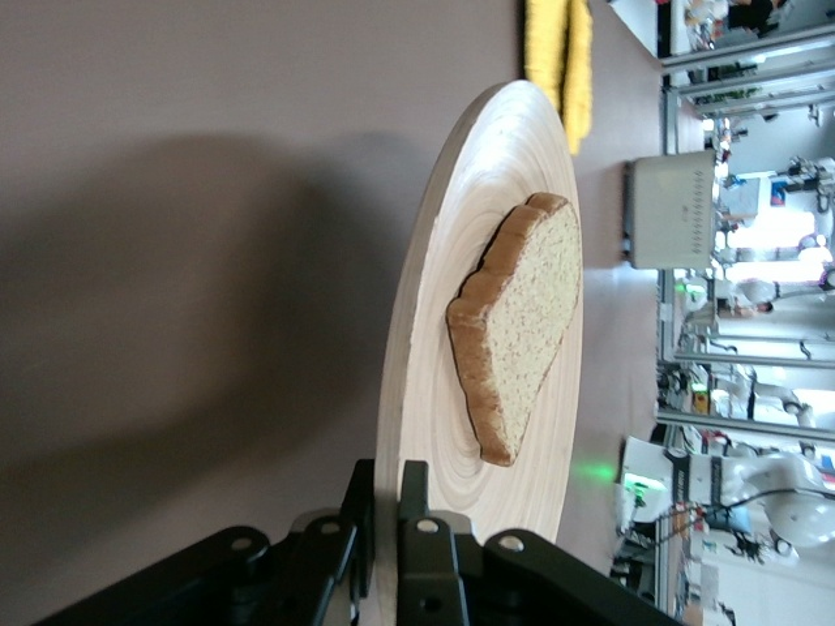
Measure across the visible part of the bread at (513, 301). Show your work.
Actual size ≈ 13.2 cm
Edges: (468, 417), (555, 195)
Apparent size = √((555 - 468)² + (417 - 195)²) = 238 px
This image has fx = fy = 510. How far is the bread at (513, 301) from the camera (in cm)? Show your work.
Depth = focal length · actual size / apparent size = 510 · 13.2 / 238 = 28.3 cm
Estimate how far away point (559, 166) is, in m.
0.30
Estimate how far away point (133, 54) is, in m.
0.19
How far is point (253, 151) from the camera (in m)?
0.24
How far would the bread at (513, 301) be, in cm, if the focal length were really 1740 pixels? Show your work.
Depth = focal length · actual size / apparent size = 1740 · 13.2 / 238 = 96.5 cm
